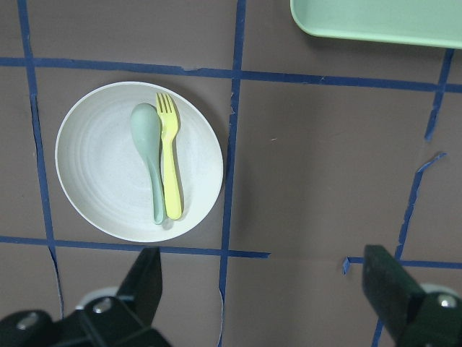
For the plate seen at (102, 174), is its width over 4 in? yep
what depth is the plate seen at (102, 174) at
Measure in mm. 428 mm
